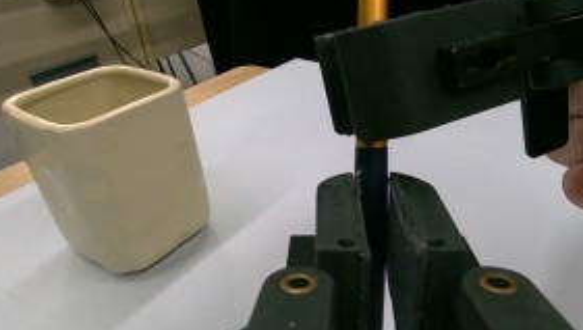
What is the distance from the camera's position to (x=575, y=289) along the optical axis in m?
0.241

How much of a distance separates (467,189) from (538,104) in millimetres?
214

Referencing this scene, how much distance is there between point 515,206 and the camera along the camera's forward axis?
0.312 m

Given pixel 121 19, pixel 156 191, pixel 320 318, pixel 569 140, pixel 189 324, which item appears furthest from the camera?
pixel 121 19

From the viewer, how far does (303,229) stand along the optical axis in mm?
317

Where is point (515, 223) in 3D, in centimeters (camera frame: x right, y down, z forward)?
(15.5, 4.0, 29.7)

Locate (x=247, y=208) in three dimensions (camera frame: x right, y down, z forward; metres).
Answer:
(-0.032, 0.034, 0.346)

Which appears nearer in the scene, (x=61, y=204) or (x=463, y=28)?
(x=463, y=28)

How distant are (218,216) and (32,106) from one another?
0.138 m

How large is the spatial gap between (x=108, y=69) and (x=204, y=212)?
11.3 centimetres

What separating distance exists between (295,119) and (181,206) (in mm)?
204

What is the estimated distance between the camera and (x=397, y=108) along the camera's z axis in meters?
0.092

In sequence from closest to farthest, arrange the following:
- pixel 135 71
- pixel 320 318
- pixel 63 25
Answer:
pixel 320 318 → pixel 135 71 → pixel 63 25

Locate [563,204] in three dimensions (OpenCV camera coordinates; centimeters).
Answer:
(19.5, 2.8, 30.7)

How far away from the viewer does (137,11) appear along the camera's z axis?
1537 millimetres

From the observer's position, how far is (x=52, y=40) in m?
1.389

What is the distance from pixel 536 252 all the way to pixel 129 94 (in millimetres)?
285

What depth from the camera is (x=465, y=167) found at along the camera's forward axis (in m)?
0.363

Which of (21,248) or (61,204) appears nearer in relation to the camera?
(61,204)

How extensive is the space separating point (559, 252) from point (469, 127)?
0.577ft

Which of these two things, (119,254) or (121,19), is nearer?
(119,254)

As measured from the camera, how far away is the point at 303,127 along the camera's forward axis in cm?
45.5

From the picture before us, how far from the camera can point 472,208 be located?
31.6 cm
